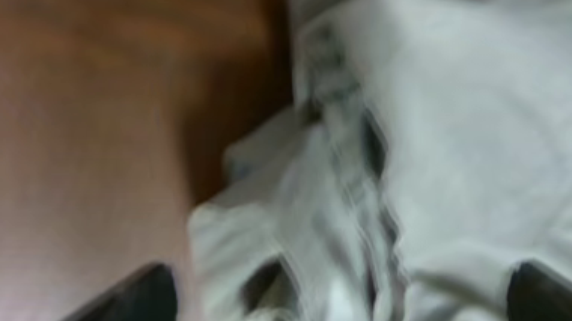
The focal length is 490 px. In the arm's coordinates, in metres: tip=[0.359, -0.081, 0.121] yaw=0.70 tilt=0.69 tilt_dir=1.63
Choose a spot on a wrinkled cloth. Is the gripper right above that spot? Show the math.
Wrinkled cloth: pixel (515, 142)
Spot straight below the gripper: (213, 214)
Gap right in the picture ≈ 0.131 m
Gap up in the picture ≈ 0.032 m
Picture right, in the arm's axes = (cos(yaw), sin(yaw)) = (cos(0.70), sin(0.70)) = (0.765, 0.644)
Picture up, in the arm's axes = (-sin(yaw), cos(yaw)) = (-0.644, 0.765)
Move = gap right · picture right + gap up · picture up = 0.131 · (0.765, 0.644) + 0.032 · (-0.644, 0.765) = (0.080, 0.109) m
Target = tip + move = (0.359, -0.081) + (0.080, 0.109) = (0.439, 0.028) m
Length of the move = √(0.080² + 0.109²) = 0.135 m
Lined up (within 0.02 m)? 0.135 ≥ 0.02, so no
